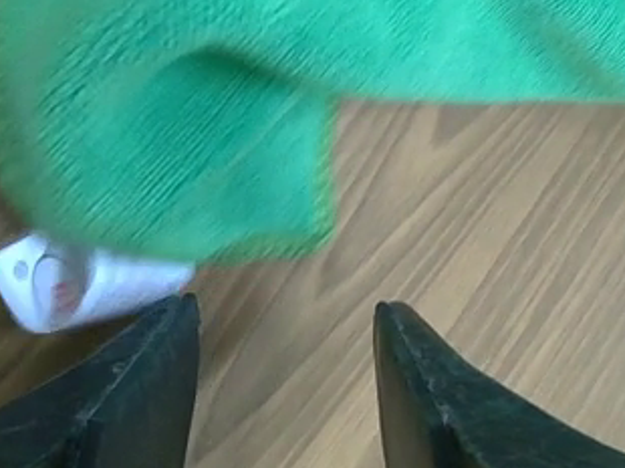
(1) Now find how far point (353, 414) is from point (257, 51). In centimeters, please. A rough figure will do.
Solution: 10
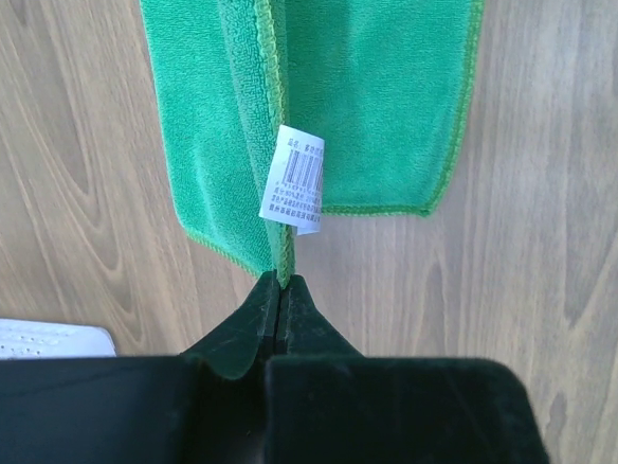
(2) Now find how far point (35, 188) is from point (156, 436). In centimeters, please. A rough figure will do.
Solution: 29
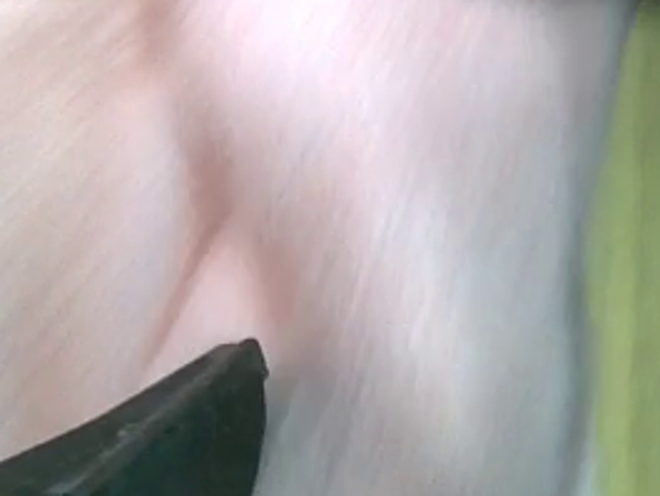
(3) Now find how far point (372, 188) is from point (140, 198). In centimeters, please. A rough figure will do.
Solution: 4
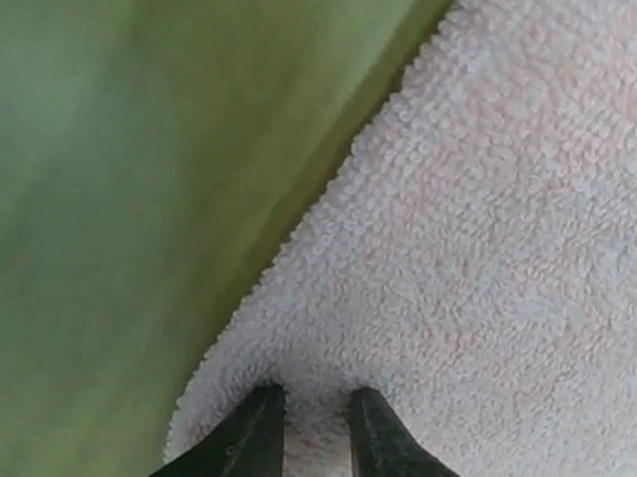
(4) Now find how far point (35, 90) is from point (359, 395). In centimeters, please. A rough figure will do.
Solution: 8
